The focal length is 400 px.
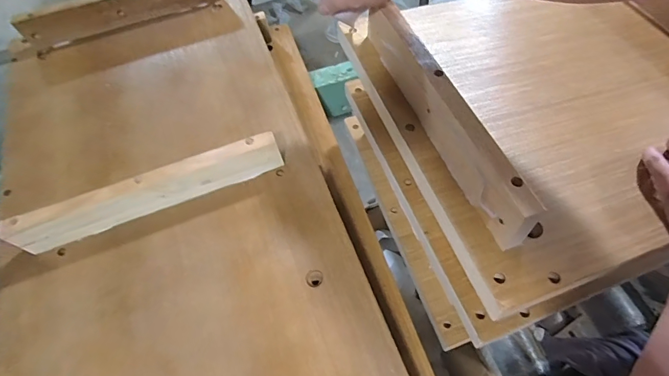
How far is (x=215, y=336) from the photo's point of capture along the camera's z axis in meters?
0.447

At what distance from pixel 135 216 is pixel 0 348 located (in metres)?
0.186

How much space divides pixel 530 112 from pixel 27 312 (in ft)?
1.971

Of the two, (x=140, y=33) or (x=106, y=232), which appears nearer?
(x=106, y=232)

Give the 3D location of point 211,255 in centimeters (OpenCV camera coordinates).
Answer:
(-14.6, 8.1, 49.9)

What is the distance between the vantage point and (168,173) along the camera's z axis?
49.6cm

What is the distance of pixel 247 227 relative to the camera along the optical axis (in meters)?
0.505

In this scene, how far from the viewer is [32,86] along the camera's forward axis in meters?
0.659

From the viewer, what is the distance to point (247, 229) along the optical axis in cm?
50.4

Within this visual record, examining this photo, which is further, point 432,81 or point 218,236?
point 218,236

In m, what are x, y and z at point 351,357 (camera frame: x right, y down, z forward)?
(0.019, 0.177, 0.422)

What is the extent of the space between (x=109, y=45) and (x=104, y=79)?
0.077 metres

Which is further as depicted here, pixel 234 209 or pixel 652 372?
pixel 234 209

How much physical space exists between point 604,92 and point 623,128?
0.056 metres

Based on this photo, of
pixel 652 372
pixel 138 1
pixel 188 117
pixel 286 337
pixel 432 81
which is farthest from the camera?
pixel 138 1

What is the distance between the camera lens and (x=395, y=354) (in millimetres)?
415

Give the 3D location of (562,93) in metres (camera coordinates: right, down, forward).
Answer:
(0.260, -0.108, 0.432)

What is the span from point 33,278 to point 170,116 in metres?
0.261

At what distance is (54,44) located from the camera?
2.306ft

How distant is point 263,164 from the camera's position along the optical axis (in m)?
0.528

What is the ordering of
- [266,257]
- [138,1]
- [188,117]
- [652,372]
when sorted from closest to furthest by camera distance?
[652,372] < [266,257] < [188,117] < [138,1]

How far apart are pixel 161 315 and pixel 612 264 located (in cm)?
45.6

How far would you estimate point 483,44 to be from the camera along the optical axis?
0.482 m
